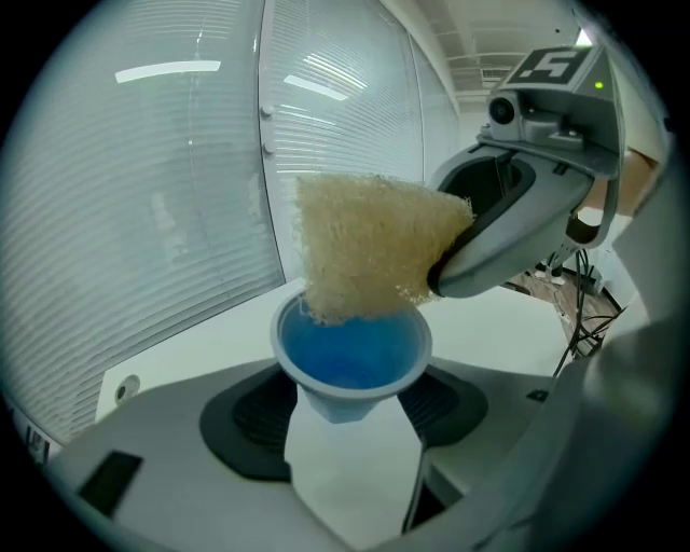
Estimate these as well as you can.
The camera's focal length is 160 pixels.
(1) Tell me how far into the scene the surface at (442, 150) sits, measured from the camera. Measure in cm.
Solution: Roughly 96.2 centimetres from the viewpoint.
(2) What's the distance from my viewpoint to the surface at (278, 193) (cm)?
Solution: Looks like 34.2 centimetres.
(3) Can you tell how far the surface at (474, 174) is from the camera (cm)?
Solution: I'd estimate 8.2 centimetres.
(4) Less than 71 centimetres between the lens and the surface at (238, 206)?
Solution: Yes.
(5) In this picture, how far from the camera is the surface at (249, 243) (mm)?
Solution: About 348 millimetres from the camera.
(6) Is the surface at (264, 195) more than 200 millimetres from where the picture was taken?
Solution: Yes.
